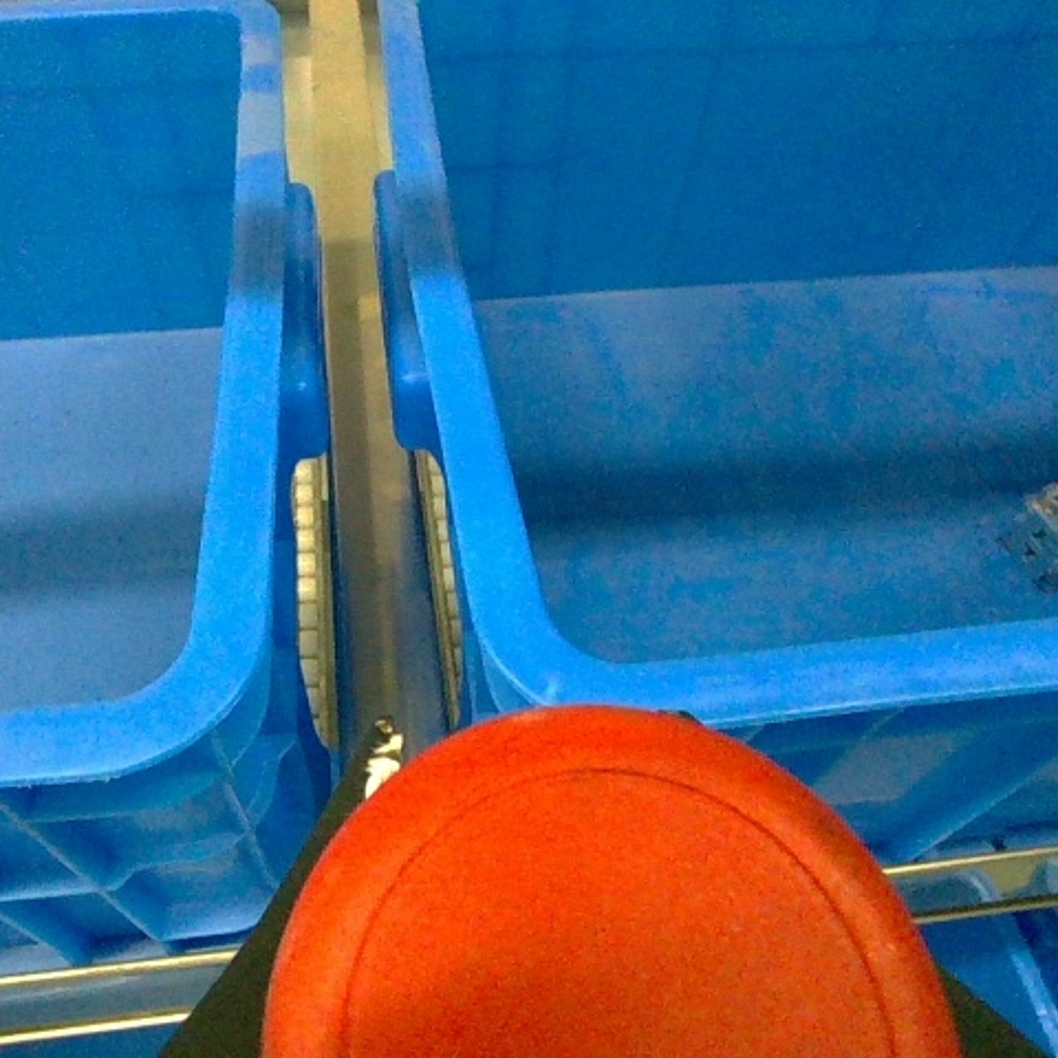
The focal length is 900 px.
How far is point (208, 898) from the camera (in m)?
0.247
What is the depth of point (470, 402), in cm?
20.3
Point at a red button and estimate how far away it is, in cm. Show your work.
Pixel: (613, 904)
Endpoints: (305, 881), (889, 881)
Size in the image = 889 - 305 = 584 px
Physical size ~ 4.2 cm
Distance from the camera = focal length * physical size / size in the image = 900 * 4.2 / 584 = 6.5 cm
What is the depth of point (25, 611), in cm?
36.2
